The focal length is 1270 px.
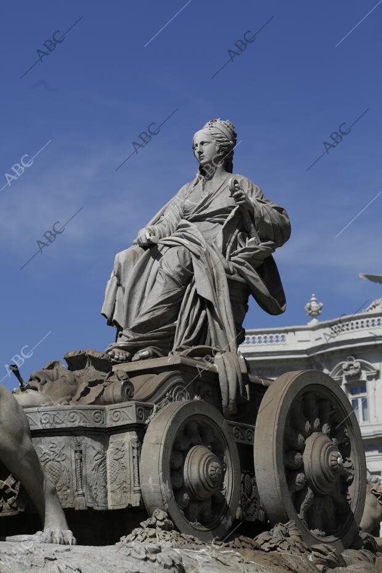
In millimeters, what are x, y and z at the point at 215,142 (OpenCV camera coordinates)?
(266, -1576, 13812)

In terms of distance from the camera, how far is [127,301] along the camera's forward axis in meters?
13.0

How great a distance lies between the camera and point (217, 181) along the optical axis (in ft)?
45.3

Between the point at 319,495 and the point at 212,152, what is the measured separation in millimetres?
3890

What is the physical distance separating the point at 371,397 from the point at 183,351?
42763mm

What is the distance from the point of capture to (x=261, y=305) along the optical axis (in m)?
13.5

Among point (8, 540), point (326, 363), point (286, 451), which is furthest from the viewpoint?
point (326, 363)

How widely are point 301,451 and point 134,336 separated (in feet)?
6.66

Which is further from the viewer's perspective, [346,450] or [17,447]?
[346,450]

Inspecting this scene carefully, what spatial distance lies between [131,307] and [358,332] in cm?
4213

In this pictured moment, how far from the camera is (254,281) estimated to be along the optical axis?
13.3 m

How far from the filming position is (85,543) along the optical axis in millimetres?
11242

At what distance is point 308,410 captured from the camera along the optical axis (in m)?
12.8

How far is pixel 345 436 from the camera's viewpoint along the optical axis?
43.2 ft

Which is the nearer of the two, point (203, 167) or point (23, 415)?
point (23, 415)

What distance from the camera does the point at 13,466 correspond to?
1038 centimetres

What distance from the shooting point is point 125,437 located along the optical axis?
11211 millimetres

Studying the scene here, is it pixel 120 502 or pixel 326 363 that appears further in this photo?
pixel 326 363

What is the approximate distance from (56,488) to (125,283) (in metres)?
2.86

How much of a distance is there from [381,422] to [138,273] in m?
41.4

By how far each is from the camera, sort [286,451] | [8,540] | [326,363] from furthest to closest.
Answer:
[326,363], [286,451], [8,540]

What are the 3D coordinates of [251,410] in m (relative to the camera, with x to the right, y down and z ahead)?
(0.60, 1.25, 12.70)

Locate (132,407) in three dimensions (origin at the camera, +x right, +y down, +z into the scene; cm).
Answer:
(-52, 107, 1120)
